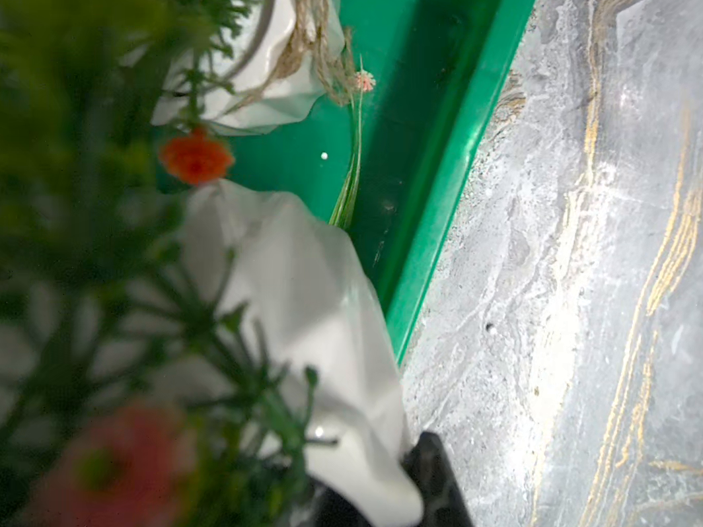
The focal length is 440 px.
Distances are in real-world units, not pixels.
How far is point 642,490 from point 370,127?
0.729 feet

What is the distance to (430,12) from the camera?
0.622ft

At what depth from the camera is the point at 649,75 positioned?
0.610ft

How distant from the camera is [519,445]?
23.1cm

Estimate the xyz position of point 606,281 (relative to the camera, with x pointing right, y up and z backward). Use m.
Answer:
(0.127, -0.008, -0.208)

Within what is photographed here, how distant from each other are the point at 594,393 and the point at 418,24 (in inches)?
7.52

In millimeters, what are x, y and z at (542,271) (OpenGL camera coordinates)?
(95, -3, -212)

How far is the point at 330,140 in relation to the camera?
212mm

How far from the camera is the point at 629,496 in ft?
0.749

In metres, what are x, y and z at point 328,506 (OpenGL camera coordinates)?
(-0.003, -0.036, -0.078)

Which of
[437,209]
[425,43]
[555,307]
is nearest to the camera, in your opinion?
[437,209]

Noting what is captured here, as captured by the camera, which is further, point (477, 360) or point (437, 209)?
point (477, 360)

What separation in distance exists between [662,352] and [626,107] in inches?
4.53

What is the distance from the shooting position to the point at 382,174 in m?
0.209

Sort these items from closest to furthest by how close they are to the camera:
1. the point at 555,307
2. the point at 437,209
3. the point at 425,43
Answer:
the point at 437,209 → the point at 425,43 → the point at 555,307

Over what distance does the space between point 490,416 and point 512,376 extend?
23 mm

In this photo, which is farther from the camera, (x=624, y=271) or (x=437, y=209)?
(x=624, y=271)

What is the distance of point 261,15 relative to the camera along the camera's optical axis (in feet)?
0.413

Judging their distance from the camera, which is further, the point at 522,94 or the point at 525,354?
the point at 525,354

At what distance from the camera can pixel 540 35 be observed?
0.190m

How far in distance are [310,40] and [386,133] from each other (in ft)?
0.245

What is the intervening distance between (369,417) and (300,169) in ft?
0.507

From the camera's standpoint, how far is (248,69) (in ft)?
0.431
